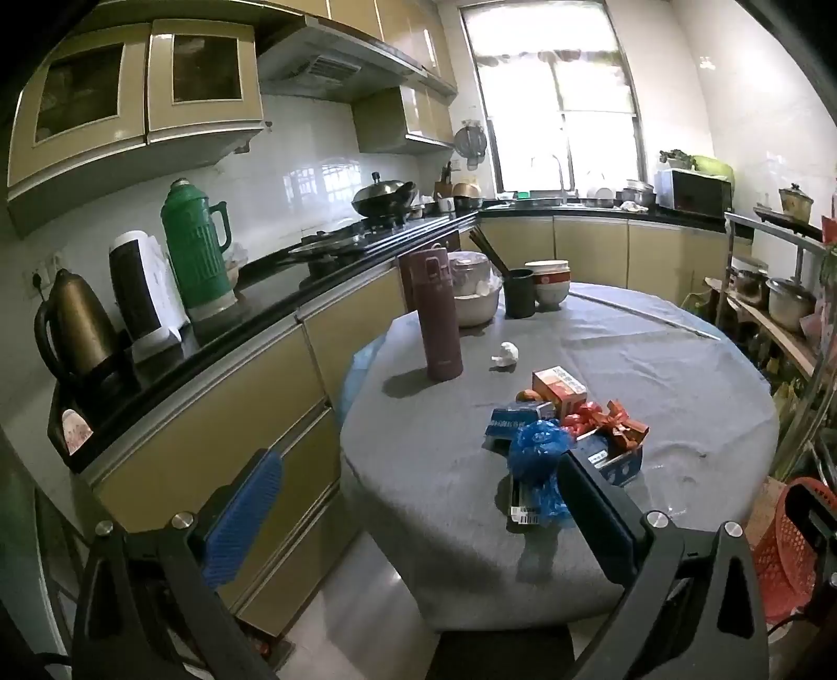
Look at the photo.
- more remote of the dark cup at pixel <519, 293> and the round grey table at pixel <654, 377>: dark cup
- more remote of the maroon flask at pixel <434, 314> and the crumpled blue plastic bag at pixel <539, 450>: maroon flask
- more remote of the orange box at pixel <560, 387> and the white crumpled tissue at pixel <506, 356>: white crumpled tissue
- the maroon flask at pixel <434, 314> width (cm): 6
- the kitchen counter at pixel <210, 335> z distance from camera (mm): 495
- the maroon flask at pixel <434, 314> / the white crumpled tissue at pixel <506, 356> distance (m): 0.15
